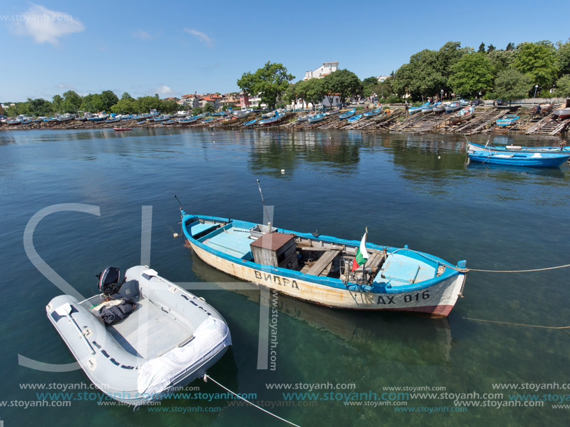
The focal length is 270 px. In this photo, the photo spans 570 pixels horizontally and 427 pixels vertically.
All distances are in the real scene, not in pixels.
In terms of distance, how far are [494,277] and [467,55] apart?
289ft

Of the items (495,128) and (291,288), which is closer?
(291,288)

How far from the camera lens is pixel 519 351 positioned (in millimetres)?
9781

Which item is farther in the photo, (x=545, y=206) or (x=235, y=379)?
(x=545, y=206)

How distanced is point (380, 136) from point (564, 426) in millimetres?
68027

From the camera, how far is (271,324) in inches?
482

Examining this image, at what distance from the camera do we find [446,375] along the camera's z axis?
30.4ft

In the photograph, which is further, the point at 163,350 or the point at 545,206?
the point at 545,206

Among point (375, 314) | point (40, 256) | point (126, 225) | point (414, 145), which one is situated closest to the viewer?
point (375, 314)

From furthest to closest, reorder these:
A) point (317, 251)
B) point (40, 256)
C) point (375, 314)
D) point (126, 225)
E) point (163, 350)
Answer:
point (126, 225) > point (40, 256) > point (317, 251) > point (375, 314) > point (163, 350)

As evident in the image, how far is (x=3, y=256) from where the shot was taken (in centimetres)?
1933

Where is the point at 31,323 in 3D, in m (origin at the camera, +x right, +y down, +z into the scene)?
(-11.65, 5.08, 13.12)

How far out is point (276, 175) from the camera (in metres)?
37.7

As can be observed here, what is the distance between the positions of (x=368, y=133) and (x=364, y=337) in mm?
72079

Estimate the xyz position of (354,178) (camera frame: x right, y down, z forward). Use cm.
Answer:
(879, -439, 3374)

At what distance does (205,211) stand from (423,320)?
65.1 feet

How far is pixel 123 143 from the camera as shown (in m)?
81.3

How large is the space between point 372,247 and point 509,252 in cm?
931

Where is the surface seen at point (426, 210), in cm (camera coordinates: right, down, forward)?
(1216, -29, 2259)

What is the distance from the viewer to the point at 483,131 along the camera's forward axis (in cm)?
6030

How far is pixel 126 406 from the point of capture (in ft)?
30.3

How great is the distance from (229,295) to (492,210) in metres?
22.0

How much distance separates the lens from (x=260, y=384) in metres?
9.61
